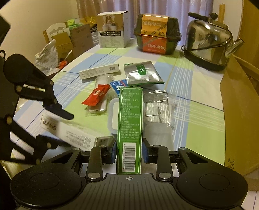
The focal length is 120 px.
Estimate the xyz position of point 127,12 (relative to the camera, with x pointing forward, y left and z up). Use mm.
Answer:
(443, 9, 487)

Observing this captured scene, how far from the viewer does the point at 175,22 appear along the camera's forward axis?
13.85 inches

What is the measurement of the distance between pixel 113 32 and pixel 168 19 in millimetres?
261

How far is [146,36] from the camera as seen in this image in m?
0.416

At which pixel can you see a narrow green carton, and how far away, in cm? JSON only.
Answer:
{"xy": [130, 127], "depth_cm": 12.4}

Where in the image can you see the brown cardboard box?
(238, 103)

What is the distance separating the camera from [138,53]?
1.598 ft

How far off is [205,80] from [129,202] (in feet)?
1.415

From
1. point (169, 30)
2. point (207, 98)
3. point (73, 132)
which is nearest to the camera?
point (73, 132)

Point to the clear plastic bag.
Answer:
[159,107]

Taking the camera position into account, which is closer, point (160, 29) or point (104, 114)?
point (104, 114)

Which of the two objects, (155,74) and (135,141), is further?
(155,74)

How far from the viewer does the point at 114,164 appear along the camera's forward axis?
191mm

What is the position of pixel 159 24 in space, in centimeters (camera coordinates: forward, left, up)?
(36.5, -11.5, 33.9)

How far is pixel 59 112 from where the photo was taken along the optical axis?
0.524 ft

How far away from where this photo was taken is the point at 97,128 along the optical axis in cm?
24.3

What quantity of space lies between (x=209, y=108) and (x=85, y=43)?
1.369 meters

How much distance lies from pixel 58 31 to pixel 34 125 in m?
1.169

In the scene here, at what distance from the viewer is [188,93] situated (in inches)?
12.12

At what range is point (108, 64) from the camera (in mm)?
430
